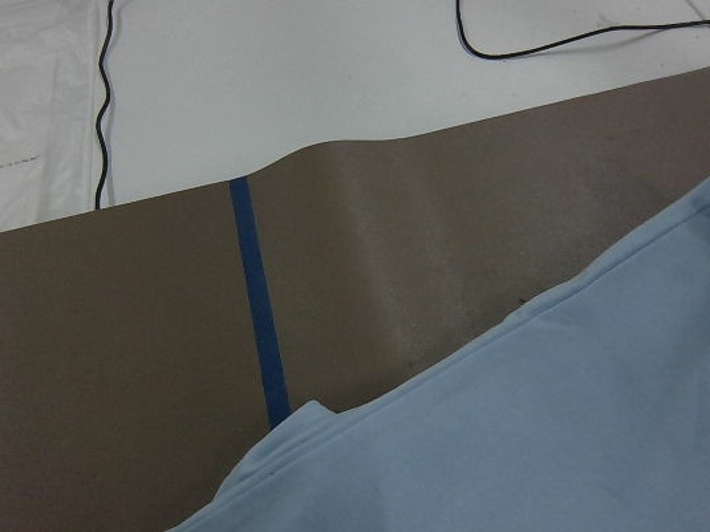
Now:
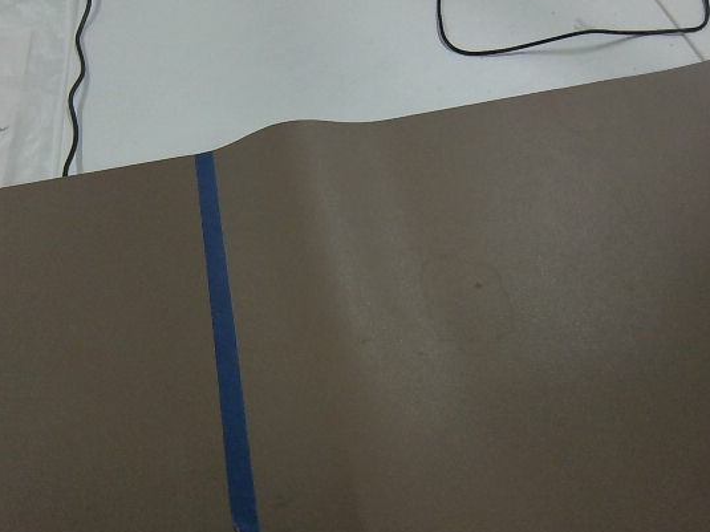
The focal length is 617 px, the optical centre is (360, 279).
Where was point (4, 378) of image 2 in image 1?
[57, 414]
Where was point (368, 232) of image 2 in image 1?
[406, 252]
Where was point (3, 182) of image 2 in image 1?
[39, 212]
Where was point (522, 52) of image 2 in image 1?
[545, 53]
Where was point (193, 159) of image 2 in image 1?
[227, 185]
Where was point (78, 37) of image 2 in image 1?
[102, 62]
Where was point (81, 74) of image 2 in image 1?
[107, 100]
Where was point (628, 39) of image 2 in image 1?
[652, 33]
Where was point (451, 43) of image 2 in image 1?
[473, 47]
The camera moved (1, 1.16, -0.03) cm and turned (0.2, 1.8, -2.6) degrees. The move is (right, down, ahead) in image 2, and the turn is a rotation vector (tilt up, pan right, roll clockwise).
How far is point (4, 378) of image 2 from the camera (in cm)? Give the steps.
In image 1: (57, 414)
Lens distortion: small
Without the rotation = (57, 414) rotated by (-0.2, -1.8, 2.6) degrees = (26, 404)
Disparity in y = 404 − 378 = 26 px
Pixels from centre = 404 − 279 = 125 px
Depth = (focal length × move down − pixels from centre × move ahead) / disparity = (617 × 1.16 − 125 × (-0.03)) / 26 = (715.72 − (-3.75)) / 26 = 719.47 / 26 = 27.7 cm
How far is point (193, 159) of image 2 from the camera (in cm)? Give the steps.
In image 1: (227, 185)
Lens distortion: small
Without the rotation = (227, 185) rotated by (-0.2, -1.8, 2.6) degrees = (211, 180)
Disparity in y = 180 − 159 = 21 px
Pixels from centre = 180 − 279 = -99 px
Depth = (focal length × move down − pixels from centre × move ahead) / disparity = (617 × 1.16 − (-99) × (-0.03)) / 21 = (715.72 − 2.97) / 21 = 712.75 / 21 = 33.9 cm
